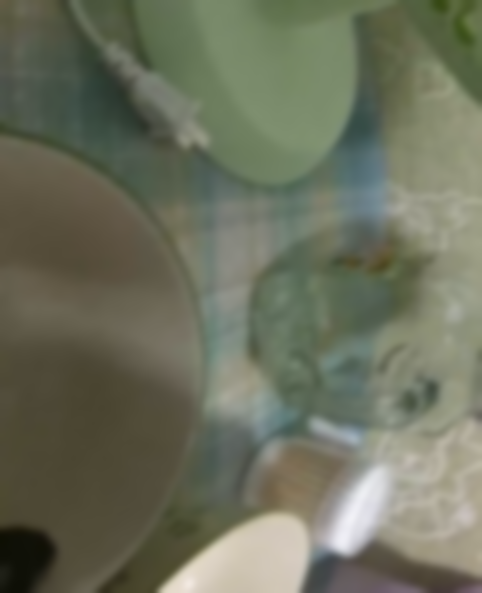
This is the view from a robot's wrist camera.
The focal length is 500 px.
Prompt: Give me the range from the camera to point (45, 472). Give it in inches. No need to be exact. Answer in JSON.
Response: {"answer_in": 5}

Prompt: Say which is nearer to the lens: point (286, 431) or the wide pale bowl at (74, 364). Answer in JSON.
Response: {"answer": "wide pale bowl at (74, 364)"}

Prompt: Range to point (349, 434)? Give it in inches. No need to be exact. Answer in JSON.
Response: {"answer_in": 11}

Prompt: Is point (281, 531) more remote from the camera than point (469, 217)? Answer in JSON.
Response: {"answer": false}

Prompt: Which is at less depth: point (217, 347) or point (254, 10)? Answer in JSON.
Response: {"answer": "point (254, 10)"}

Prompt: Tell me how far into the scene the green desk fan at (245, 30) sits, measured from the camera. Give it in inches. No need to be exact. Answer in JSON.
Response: {"answer_in": 8}

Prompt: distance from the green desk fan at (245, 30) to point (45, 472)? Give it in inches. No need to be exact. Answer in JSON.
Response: {"answer_in": 8}

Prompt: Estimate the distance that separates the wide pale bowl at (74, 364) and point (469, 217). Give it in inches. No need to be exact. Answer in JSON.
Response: {"answer_in": 11}

